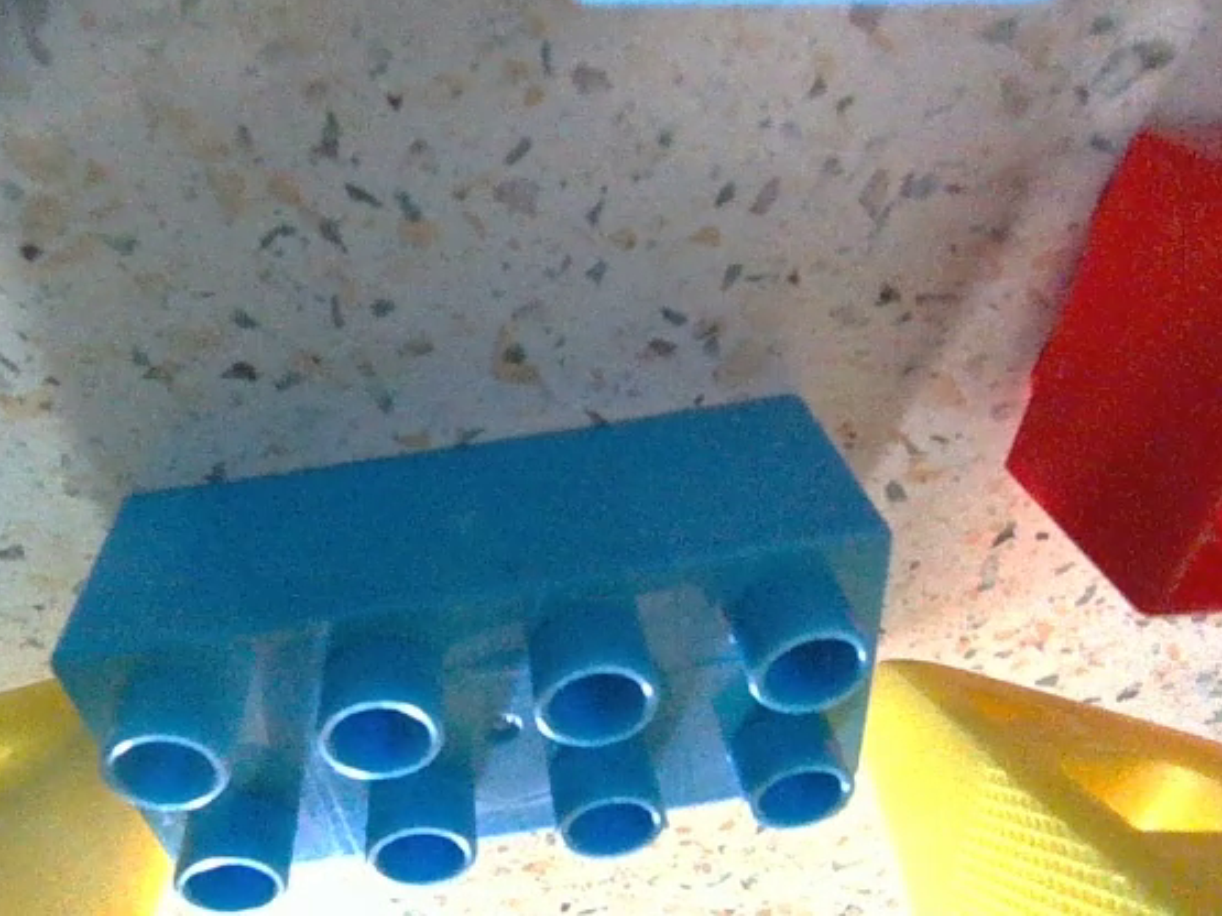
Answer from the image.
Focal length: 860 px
Tell me if the light blue lego near column 399, row 661 is wider than 5 cm. Answer yes or no. -> no
What is the maximum extent of the light blue lego near column 399, row 661? A rough figure will do. -> 6 cm
Need depth of the light blue lego near column 399, row 661 from the camera. A rough figure will do. -> 6 cm
